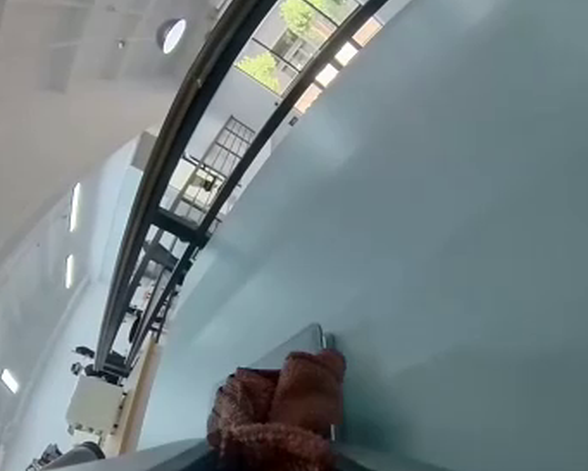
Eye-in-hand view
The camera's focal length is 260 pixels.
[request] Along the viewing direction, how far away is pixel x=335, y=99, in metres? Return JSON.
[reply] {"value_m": 0.443}
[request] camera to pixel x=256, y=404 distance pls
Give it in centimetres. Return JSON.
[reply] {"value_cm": 8.5}
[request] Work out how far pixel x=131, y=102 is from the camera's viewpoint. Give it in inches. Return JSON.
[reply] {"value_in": 161.9}
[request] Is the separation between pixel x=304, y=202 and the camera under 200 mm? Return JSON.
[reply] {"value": false}
